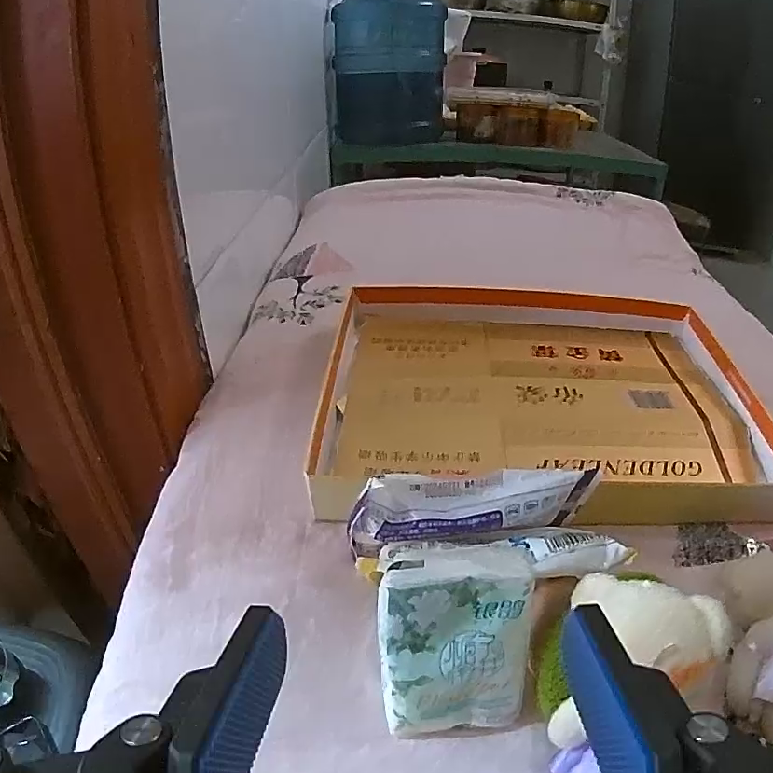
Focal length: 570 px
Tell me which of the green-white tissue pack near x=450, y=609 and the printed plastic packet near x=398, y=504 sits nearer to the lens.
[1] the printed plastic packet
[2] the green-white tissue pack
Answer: 2
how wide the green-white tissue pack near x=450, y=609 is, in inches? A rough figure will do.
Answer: 2 in.
